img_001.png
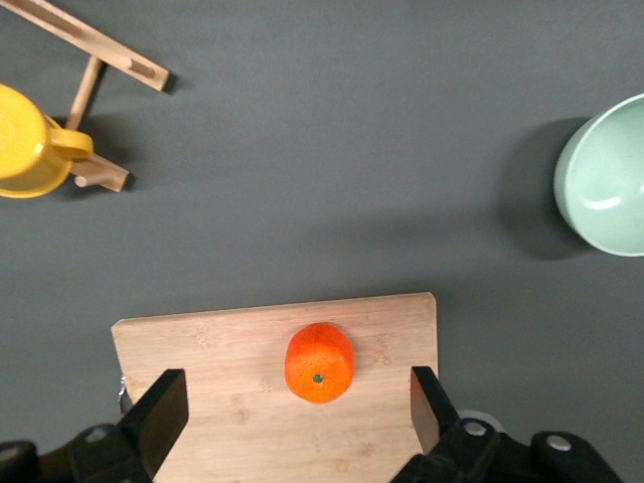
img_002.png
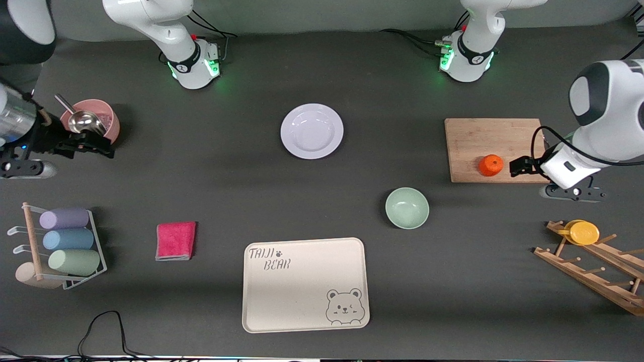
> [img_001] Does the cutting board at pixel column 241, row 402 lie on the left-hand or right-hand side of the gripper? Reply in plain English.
The lateral correction needed for the cutting board at pixel column 241, row 402 is to the left.
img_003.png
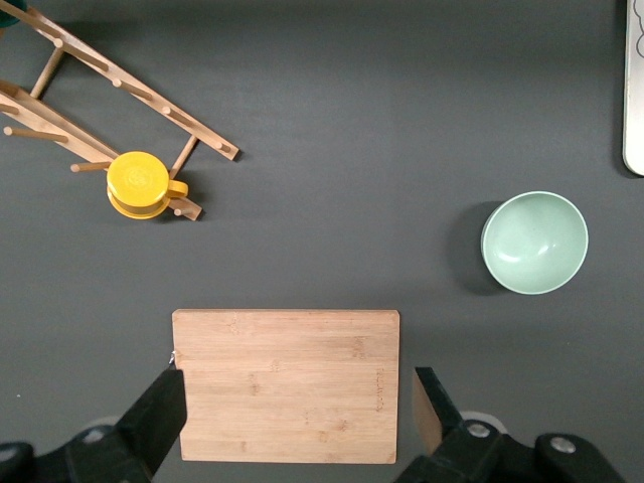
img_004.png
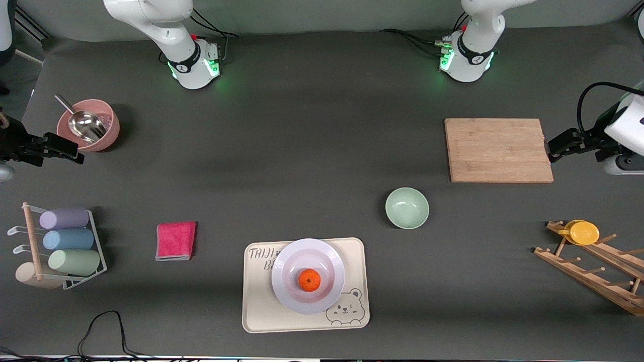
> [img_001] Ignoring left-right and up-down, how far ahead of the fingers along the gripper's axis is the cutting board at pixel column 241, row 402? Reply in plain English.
Measured along the approach axis, the fingertips are short of the cutting board at pixel column 241, row 402 by 10 in.
